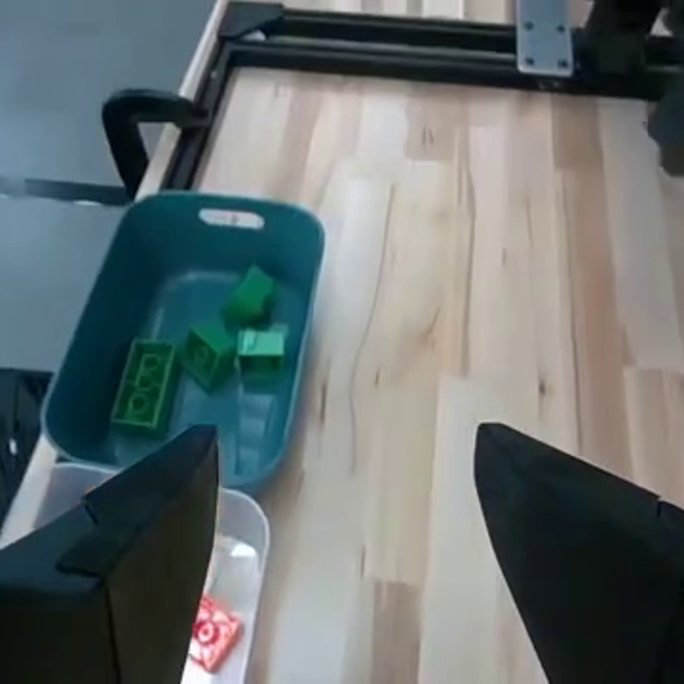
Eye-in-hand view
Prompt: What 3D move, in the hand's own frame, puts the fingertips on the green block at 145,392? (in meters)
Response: Left: 0.110 metres; down: 0.118 metres; forward: 0.293 metres

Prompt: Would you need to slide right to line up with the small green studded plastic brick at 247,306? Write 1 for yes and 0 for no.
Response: 0

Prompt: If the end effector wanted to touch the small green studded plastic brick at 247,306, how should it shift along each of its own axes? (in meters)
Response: Left: 0.041 metres; down: 0.069 metres; forward: 0.333 metres

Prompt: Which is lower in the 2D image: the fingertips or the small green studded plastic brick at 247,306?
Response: The fingertips

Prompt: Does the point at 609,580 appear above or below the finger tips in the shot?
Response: Below

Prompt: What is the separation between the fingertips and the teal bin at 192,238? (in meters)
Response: Around 0.384 metres

